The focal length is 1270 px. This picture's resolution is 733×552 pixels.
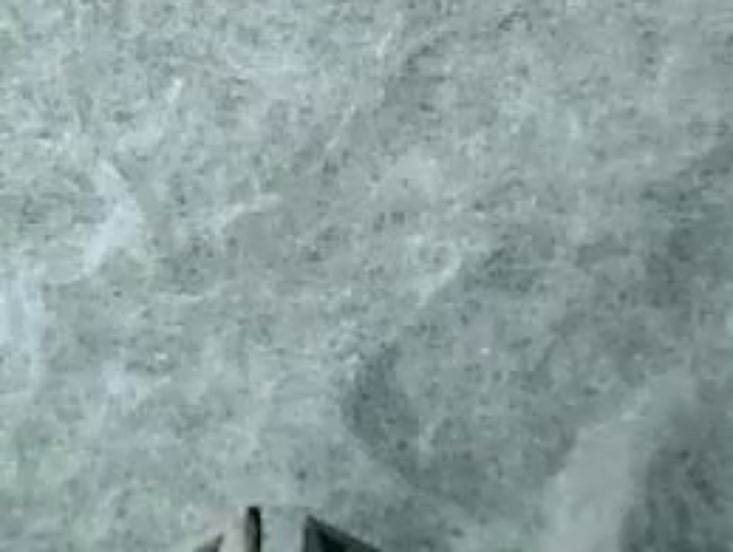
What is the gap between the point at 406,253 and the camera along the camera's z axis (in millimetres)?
167

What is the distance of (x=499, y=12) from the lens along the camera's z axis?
18.2 centimetres

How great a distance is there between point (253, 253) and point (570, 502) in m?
0.052

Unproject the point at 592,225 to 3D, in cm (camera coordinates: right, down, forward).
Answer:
(3.0, -0.7, 16.7)

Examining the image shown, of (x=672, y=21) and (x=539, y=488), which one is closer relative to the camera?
(x=539, y=488)

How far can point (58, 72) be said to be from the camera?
0.598ft

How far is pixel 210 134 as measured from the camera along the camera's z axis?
6.95 inches

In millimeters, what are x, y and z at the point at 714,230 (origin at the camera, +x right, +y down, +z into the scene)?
(45, -6, 166)

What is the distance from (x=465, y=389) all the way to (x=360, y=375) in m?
0.013

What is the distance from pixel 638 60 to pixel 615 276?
0.033m

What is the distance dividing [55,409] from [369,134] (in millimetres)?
55

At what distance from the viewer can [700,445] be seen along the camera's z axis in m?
0.153

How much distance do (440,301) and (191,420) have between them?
0.115ft

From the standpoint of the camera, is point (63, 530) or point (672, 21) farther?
point (672, 21)

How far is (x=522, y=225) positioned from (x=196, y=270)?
0.141ft

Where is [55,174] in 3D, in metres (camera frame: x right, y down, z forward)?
(-0.042, -0.014, 0.175)

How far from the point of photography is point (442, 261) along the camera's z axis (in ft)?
0.544

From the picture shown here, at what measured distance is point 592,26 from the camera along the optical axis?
180 mm

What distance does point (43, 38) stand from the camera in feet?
0.607

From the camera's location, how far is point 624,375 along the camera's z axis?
0.158 meters
